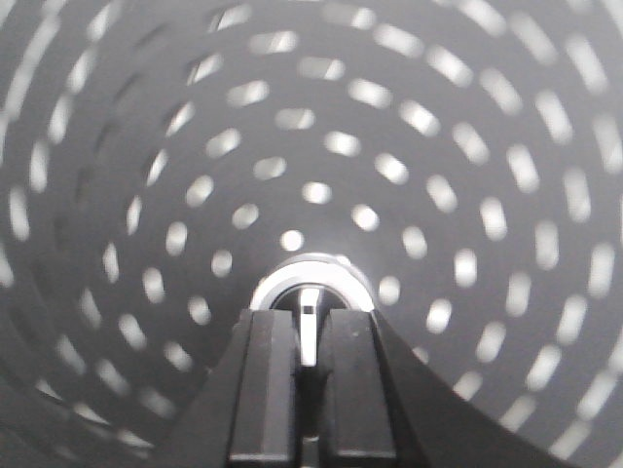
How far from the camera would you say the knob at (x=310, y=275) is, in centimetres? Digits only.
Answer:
12.9
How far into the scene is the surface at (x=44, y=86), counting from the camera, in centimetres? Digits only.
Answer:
14.6
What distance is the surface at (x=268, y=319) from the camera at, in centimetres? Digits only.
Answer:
10.2
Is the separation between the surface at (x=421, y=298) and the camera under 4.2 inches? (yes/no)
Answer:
no
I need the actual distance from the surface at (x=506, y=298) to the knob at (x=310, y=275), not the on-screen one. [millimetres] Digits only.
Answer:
62
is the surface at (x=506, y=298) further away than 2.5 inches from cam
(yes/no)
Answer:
yes
